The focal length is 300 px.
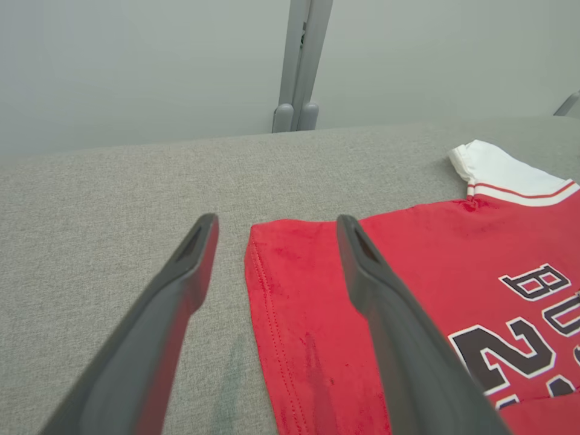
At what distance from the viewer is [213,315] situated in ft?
0.71

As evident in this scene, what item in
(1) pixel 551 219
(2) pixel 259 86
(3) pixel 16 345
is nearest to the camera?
(3) pixel 16 345

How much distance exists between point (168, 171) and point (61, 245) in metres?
0.12

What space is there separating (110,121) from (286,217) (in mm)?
463

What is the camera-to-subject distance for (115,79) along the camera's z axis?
0.48 m

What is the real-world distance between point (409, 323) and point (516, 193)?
354mm

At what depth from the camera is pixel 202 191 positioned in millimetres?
290

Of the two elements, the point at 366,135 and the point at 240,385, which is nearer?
the point at 240,385

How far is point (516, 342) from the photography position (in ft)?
0.78

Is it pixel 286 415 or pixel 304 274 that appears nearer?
pixel 286 415

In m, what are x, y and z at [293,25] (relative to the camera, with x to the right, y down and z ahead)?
(0.008, -0.352, 0.522)

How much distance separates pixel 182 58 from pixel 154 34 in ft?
0.19

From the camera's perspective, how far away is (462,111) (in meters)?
0.84

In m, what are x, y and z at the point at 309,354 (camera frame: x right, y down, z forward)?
(0.014, 0.096, 0.209)

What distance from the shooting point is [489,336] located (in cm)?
23.8

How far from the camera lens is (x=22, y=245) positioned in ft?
0.75

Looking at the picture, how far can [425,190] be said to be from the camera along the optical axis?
333mm

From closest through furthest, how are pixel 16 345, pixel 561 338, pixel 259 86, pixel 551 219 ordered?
pixel 16 345 → pixel 561 338 → pixel 551 219 → pixel 259 86

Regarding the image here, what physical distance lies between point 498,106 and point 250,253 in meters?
0.98

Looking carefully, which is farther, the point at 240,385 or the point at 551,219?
the point at 551,219

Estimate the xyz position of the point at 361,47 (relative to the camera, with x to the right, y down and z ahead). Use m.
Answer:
(0.148, -0.351, 0.599)

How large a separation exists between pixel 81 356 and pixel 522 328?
335 mm

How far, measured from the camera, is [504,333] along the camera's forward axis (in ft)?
0.79
